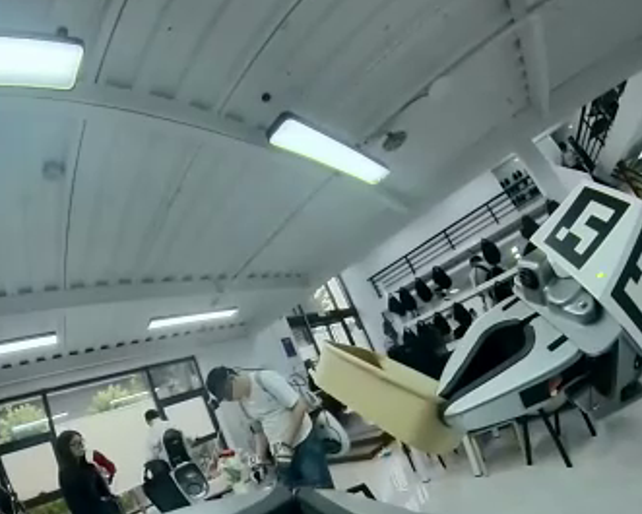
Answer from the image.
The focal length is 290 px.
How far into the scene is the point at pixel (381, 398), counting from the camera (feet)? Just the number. 0.8
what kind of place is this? It's a large indoor workspace with a white ceiling and big windows.
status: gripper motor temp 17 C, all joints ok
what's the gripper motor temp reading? The gripper motor temp is 17 C.
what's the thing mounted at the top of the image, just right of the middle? It's a rectangular ceiling light that's switched on.
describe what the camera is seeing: A tilted view of a bright indoor workspace with a few people at the lower left, a robotic gripper-like device with a black-and-white marker at the right, and lights on the ceiling.
